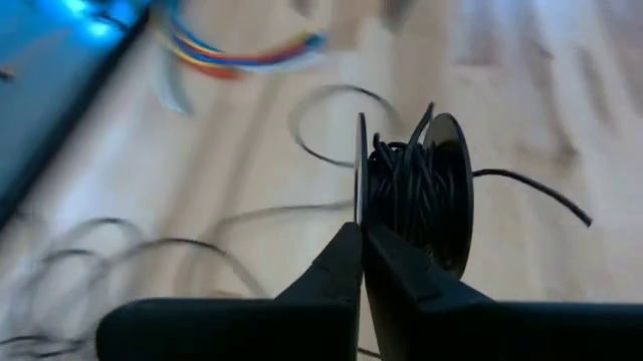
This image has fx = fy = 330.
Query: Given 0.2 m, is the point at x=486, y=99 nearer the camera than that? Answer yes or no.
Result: No
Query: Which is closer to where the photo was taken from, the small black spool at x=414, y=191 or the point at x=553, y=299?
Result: small black spool at x=414, y=191
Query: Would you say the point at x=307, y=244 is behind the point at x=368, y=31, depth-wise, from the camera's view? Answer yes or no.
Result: No
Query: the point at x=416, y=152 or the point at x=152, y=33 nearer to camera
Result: point at x=416, y=152
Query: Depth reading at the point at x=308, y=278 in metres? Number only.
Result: 0.067
